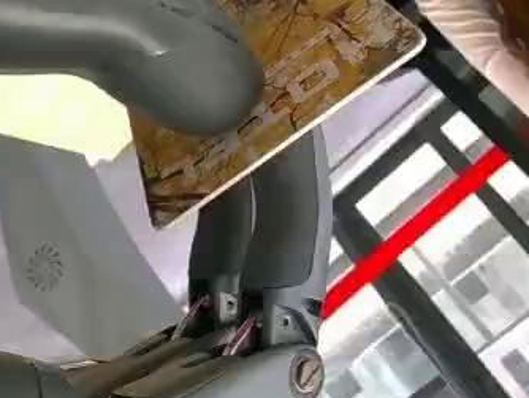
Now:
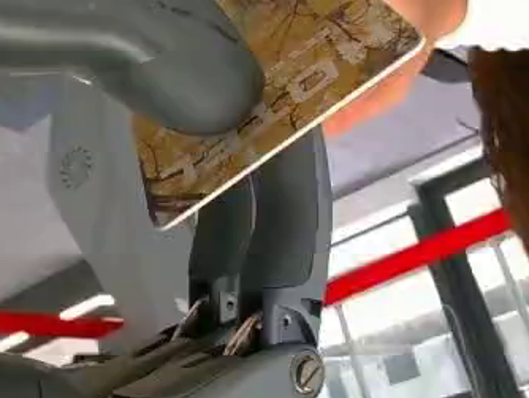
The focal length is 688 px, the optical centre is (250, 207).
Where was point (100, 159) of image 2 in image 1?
[49, 256]
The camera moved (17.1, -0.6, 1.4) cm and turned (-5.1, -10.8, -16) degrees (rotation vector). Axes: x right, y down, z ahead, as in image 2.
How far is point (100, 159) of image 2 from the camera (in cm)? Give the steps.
Match in image 1: (49, 256)
Lens distortion: small
Corrected for the turn = (49, 256) rotated by (5.1, 10.8, 16) degrees = (185, 157)
Parallax in x = 185 - 100 = 85 px
Pixels from centre = 185 - 250 = -65 px
Depth = (focal length * move right - pixels from centre * move ahead) / parallax = (688 * 17.1 - (-65) * 1.4) / 85 = (11764.8 - (-91)) / 85 = 11855.8 / 85 = 139.5 cm
